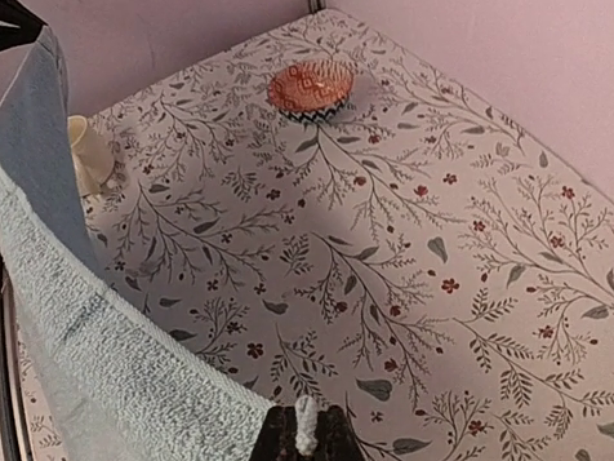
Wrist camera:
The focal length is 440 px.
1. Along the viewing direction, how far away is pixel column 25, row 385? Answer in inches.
16.6 inches.
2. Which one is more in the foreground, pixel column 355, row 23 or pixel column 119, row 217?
Pixel column 119, row 217.
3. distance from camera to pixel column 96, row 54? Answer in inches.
28.1 inches.
